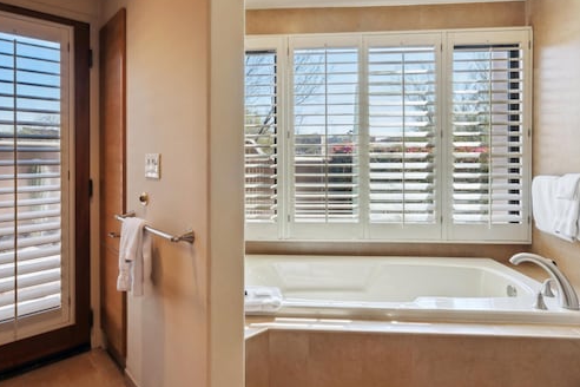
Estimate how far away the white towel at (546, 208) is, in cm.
195.6
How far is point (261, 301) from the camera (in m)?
1.532
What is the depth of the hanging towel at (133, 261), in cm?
137.1
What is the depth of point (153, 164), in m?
1.437
